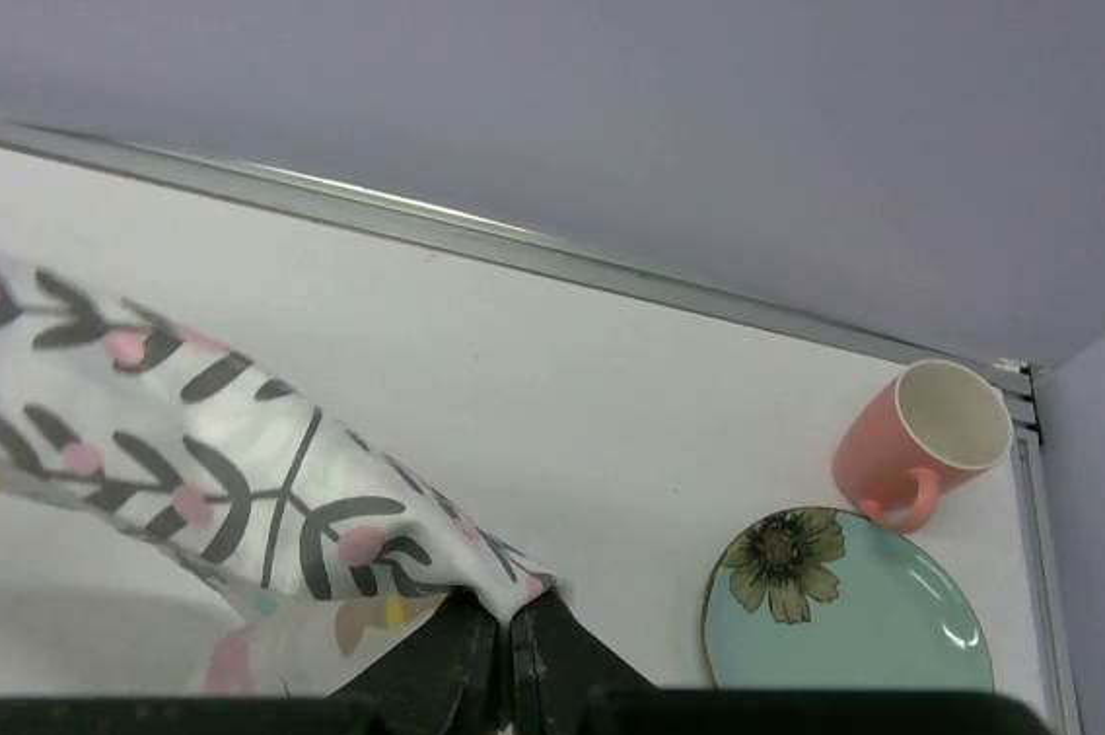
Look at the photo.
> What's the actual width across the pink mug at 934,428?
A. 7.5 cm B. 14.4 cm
A
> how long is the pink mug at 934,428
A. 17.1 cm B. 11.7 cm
B
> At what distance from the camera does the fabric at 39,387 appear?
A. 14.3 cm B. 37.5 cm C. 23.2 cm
A
